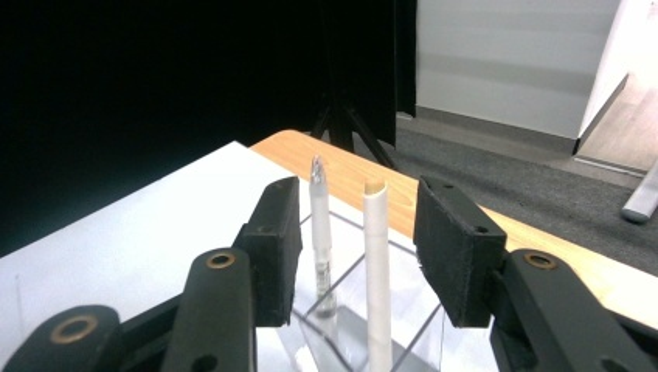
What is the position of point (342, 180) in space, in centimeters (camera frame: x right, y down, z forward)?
(1.8, -0.6, 43.2)

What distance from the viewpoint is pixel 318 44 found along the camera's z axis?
4.092 ft

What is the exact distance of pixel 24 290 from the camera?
0.333m

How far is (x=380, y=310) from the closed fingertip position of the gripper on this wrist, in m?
0.085

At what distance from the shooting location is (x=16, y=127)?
0.665 metres

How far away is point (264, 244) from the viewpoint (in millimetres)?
73

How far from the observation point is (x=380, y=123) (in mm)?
1337

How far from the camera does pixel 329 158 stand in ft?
1.575

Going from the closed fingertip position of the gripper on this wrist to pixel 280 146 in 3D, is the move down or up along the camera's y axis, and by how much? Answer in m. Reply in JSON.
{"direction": "up", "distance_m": 0.067}

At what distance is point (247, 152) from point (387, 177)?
204 mm

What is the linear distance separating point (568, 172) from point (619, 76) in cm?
70.6

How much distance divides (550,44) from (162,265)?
146.1 cm

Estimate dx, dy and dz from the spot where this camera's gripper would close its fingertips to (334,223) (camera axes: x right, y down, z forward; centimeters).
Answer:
(-0.3, 3.3, 23.0)

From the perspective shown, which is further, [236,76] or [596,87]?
[596,87]

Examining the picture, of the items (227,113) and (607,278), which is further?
(227,113)

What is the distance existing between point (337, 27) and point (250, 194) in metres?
1.011

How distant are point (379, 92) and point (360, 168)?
88.5 cm

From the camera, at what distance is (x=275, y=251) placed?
7.3 cm

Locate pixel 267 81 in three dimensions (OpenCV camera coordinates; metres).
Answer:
(-0.202, -0.346, 1.120)

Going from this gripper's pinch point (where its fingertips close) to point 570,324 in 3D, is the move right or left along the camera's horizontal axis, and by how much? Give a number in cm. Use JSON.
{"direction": "right", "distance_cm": 2.8}

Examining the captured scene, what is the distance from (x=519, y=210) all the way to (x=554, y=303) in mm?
1306

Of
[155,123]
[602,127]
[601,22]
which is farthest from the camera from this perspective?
[602,127]

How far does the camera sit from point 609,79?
54.94 inches

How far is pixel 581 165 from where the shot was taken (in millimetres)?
1332

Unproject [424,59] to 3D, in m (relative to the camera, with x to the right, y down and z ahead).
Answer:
(0.466, -0.611, 1.633)

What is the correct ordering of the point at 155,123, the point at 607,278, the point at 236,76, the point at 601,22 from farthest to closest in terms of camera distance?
1. the point at 601,22
2. the point at 236,76
3. the point at 155,123
4. the point at 607,278

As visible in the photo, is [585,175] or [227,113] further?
[585,175]
